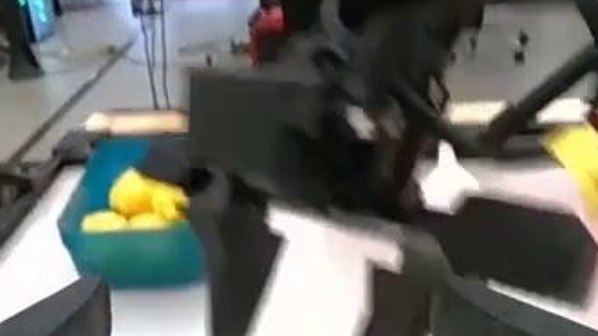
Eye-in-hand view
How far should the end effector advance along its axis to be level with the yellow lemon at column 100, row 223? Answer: 39.0cm
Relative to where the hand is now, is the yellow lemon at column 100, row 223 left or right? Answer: left
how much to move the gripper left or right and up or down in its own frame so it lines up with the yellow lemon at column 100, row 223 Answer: left by 12.1cm, down by 13.4cm
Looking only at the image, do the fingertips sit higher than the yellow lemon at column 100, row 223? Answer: no
